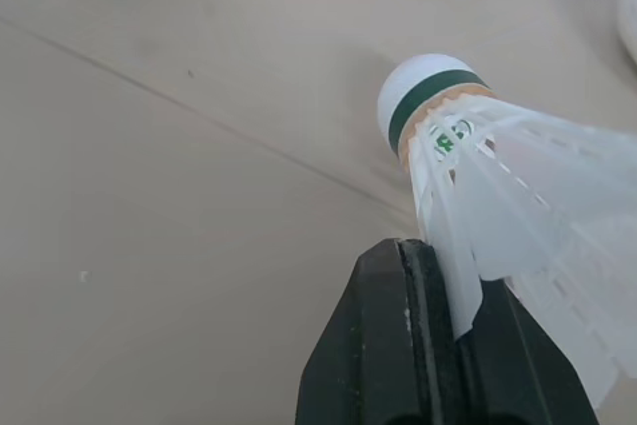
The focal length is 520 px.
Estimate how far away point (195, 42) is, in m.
0.129
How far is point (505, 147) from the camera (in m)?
0.098
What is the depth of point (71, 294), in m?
0.088
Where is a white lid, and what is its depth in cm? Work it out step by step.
Pixel: (418, 67)
Edges: (378, 115), (450, 56)
Apparent size = sqrt((450 - 378)^2 + (115 - 56)^2) = 93 px
Physical size: about 2.2 cm
Depth = focal length * physical size / apparent size = 520 * 2.2 / 93 = 12.3 cm
